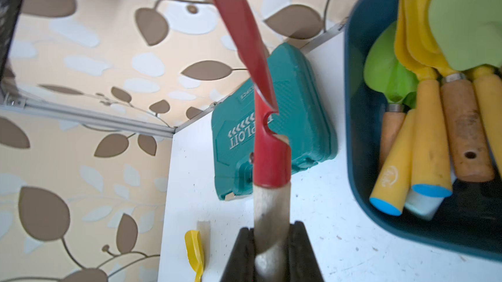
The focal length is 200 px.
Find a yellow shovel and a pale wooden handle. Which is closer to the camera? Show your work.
Yellow shovel: pixel (195, 255), depth: about 44.0 cm
Pale wooden handle: pixel (465, 132), depth: about 15.7 cm
Depths: 15.7 < 44.0
Answer: pale wooden handle
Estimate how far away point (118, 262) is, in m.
0.595
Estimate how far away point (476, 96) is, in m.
0.168
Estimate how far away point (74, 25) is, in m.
0.321
